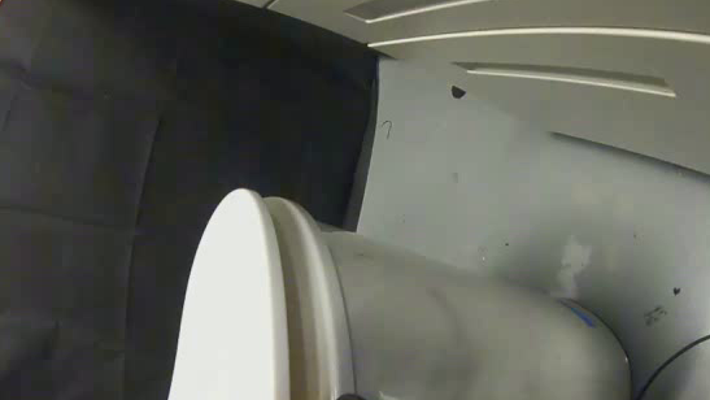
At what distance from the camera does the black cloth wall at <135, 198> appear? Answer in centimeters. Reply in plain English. Seen from the camera, the black cloth wall at <135, 198> lies at a depth of 90.3 cm.
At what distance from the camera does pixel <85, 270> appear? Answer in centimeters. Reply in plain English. Seen from the camera, pixel <85, 270> lies at a depth of 84.4 cm.
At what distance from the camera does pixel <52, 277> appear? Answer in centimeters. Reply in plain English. Seen from the camera, pixel <52, 277> lies at a depth of 80.4 cm.
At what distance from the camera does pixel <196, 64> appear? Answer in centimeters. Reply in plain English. Seen from the camera, pixel <196, 64> lies at a depth of 96.6 cm.
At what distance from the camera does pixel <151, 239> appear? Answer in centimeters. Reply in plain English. Seen from the camera, pixel <151, 239> lies at a depth of 92.1 cm.
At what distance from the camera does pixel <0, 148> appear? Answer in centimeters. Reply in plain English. Seen from the camera, pixel <0, 148> lies at a depth of 73.8 cm.
